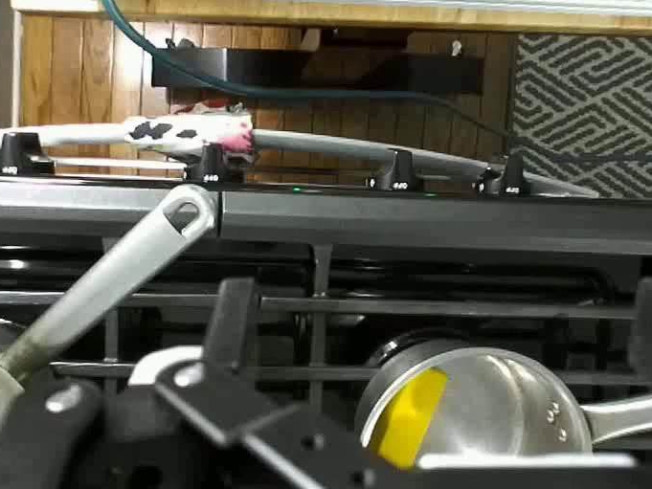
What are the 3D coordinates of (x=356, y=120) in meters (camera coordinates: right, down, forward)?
(0.065, -0.269, 1.510)

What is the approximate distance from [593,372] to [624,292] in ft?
0.253

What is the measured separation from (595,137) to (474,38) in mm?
349

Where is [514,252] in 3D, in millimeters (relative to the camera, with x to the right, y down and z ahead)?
(152, 6, 571)

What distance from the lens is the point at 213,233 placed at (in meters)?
0.511

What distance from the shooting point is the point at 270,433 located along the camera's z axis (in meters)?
0.094

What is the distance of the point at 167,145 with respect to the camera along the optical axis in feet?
2.119

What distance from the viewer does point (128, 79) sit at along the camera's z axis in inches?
55.44

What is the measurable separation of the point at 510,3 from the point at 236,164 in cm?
27.4

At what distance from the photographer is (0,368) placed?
0.390 metres

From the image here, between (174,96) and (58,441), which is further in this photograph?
(174,96)

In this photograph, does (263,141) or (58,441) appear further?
(263,141)

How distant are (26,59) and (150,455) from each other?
1451mm

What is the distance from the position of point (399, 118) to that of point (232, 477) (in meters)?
1.458

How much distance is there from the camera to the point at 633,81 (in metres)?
1.557

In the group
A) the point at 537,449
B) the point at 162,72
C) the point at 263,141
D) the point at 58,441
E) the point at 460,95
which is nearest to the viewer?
the point at 58,441

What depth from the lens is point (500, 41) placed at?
4.983ft

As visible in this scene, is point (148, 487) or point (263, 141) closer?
point (148, 487)

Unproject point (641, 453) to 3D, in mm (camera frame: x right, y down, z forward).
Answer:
(253, 167, 573)

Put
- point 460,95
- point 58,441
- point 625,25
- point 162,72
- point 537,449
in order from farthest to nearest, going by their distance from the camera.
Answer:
point 460,95, point 162,72, point 625,25, point 537,449, point 58,441

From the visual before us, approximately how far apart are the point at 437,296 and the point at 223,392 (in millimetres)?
461

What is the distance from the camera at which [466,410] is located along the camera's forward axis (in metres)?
0.524

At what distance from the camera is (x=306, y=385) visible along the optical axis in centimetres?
54.7
